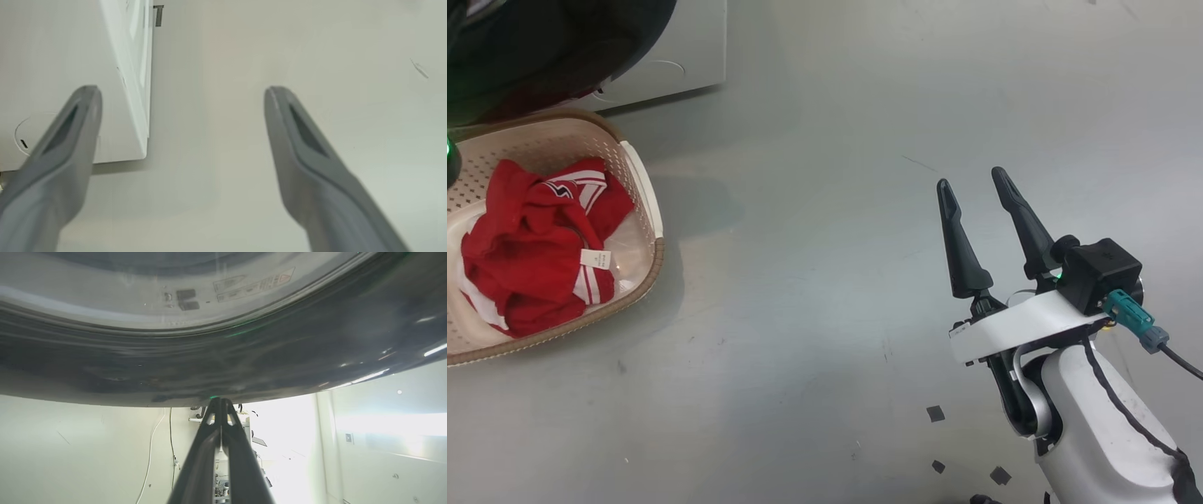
pixel (330,177) depth from viewpoint:
9 centimeters
closest to lens, pixel (396,109) or pixel (406,34):
pixel (396,109)
pixel (132,179) depth beyond pixel (348,208):
51 centimeters
distance from pixel (396,109) to pixel (348,208):
65 centimeters
pixel (331,211) z-depth:
8 centimeters
pixel (132,179) ↔ pixel (406,34) distance:
57 centimeters
